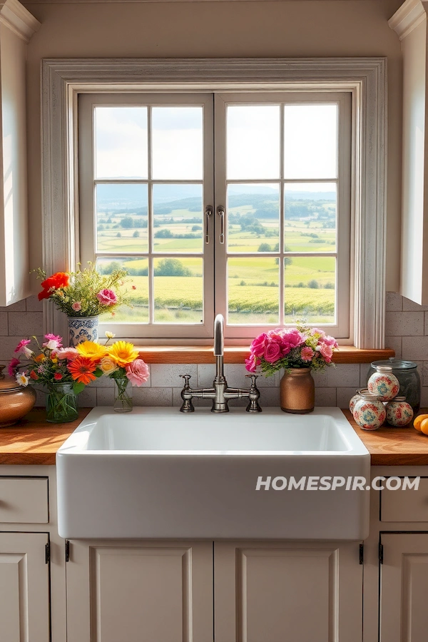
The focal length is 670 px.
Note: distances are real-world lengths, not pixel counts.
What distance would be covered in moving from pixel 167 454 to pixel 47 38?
1.67m

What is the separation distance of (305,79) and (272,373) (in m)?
1.13

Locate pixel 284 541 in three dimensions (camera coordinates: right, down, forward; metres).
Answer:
(0.22, 0.69, 2.09)

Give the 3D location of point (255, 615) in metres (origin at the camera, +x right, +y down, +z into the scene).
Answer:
(0.13, 0.93, 2.11)

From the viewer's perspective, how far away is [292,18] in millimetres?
2574

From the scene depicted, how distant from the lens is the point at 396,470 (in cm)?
211

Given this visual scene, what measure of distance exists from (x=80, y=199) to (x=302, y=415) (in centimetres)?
126

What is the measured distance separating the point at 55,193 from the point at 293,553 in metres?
1.60

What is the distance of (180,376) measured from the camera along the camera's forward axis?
2586mm

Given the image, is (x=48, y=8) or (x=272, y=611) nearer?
(x=272, y=611)

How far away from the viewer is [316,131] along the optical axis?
107 inches

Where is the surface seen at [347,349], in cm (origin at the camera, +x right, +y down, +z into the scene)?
(53, 11, 269)

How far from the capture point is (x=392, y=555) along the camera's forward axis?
2113mm

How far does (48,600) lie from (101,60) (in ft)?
6.39

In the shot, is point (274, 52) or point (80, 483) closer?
point (80, 483)

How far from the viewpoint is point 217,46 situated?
2.59 metres

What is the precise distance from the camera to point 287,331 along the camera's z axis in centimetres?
261

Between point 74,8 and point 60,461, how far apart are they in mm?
1716

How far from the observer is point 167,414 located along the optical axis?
8.42 feet

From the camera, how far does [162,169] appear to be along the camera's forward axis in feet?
9.05
